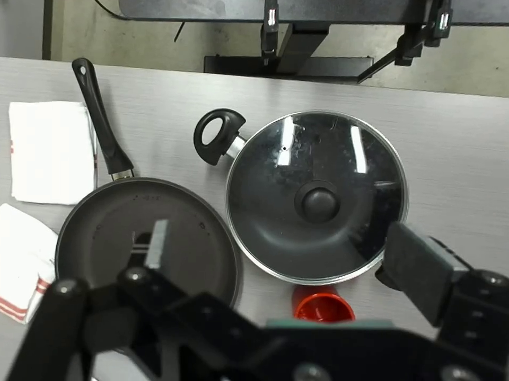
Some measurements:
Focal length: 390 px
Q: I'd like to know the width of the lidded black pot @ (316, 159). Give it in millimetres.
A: around 247 mm
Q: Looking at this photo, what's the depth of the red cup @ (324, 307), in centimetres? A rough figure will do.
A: around 64 cm
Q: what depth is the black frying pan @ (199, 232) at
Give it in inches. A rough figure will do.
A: around 27 in
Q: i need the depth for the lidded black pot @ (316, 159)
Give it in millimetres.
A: around 565 mm
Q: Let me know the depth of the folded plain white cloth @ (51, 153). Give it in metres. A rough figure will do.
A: around 0.69 m
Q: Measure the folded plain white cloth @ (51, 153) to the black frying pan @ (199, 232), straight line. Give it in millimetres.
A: around 297 mm
